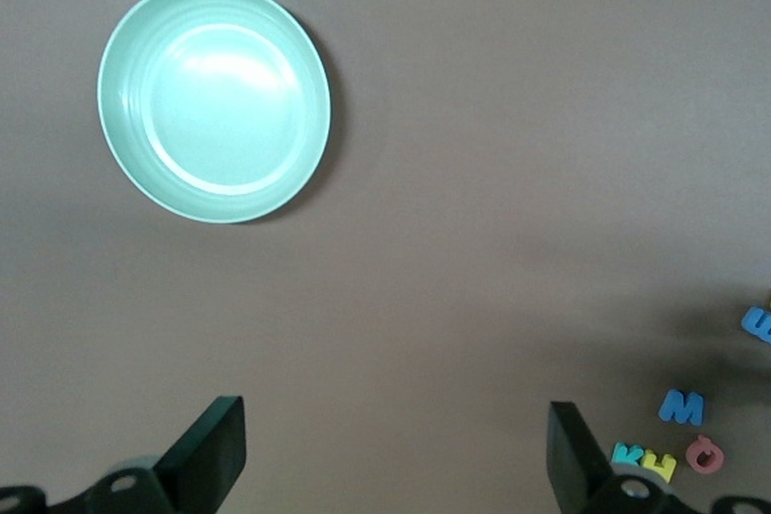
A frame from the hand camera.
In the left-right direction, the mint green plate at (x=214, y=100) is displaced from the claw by 17.7 cm to the left.
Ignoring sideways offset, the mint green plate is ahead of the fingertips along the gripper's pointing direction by 29.7 cm.
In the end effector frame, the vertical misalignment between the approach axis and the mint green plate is 15.1 cm up.
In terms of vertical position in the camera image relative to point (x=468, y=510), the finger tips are further up.
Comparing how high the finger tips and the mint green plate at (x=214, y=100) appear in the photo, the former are lower.
